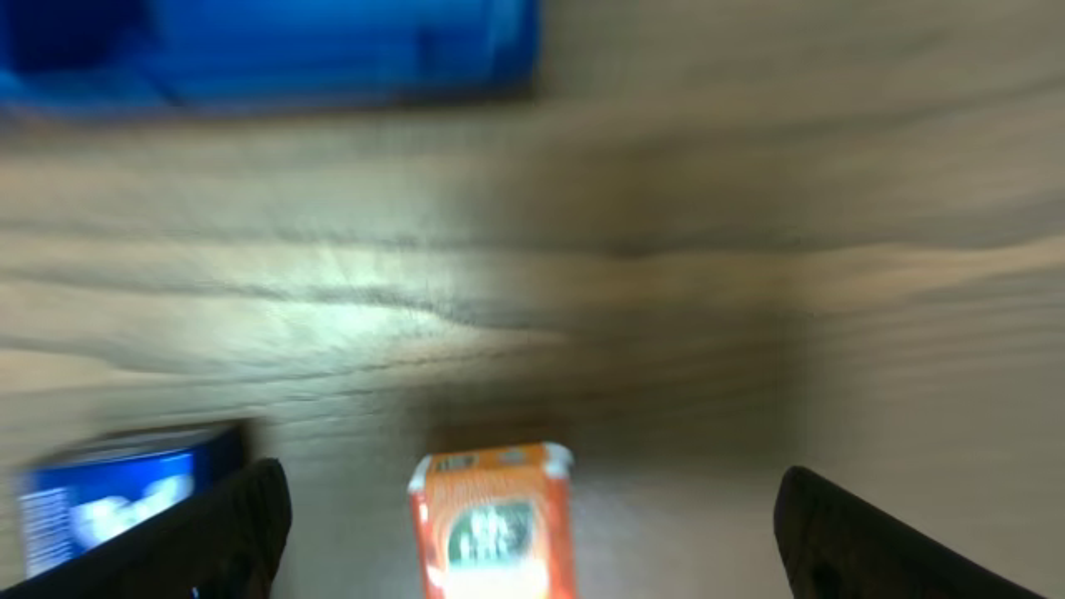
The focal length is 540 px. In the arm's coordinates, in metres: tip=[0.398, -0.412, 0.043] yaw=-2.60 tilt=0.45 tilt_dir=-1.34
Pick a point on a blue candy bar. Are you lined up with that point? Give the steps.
Blue candy bar: pixel (125, 499)
Where the gripper would land: (509, 439)
Offset right in the picture ≈ -0.088 m
Offset up in the picture ≈ -0.012 m
Picture right, in the arm's axes = (cos(yaw), sin(yaw)) = (cos(-2.60), sin(-2.60)) = (-0.857, -0.516)
Picture up, in the arm's axes = (-sin(yaw), cos(yaw)) = (0.516, -0.857)
Move = offset right × picture right + offset up × picture up = -0.088 × (-0.857, -0.516) + (-0.012) × (0.516, -0.857) = (0.069, 0.056) m
Target = tip + move = (0.398, -0.412) + (0.069, 0.056) = (0.467, -0.356) m
Length of the move = √(0.069² + 0.056²) = 0.089 m
Lined up (within 0.02 m)? 0.089 ≥ 0.02, so no
